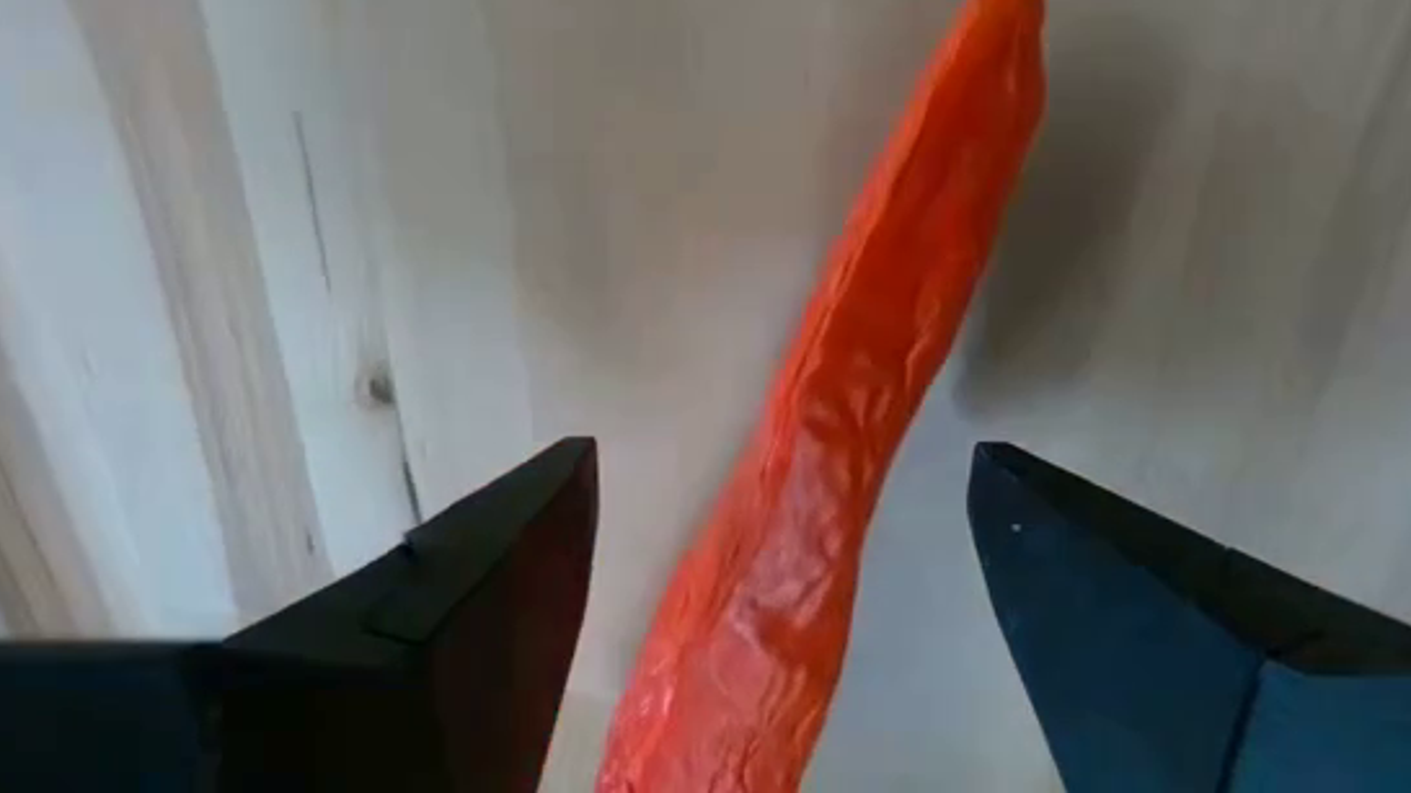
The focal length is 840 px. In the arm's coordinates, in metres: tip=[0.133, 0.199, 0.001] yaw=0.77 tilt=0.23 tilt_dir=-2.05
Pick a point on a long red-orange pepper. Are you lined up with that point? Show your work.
Long red-orange pepper: at (722, 714)
Going straight down, the gripper lands at: (801, 481)
Gap right in the picture ≈ -0.008 m
Gap up in the picture ≈ -0.028 m
Picture right, in the arm's axes = (cos(yaw), sin(yaw)) = (cos(0.77), sin(0.77)) = (0.718, 0.696)
Picture up, in the arm's axes = (-sin(yaw), cos(yaw)) = (-0.696, 0.718)
Move = gap right × picture right + gap up × picture up = -0.008 × (0.718, 0.696) + (-0.028) × (-0.696, 0.718) = (0.014, -0.026) m
Goal = tip + move = (0.133, 0.199) + (0.014, -0.026) = (0.147, 0.173) m
Distance to move = √(0.014² + (-0.026)²) = 0.030 m
Lined up (within 0.02 m)? 0.030 ≥ 0.02, so no
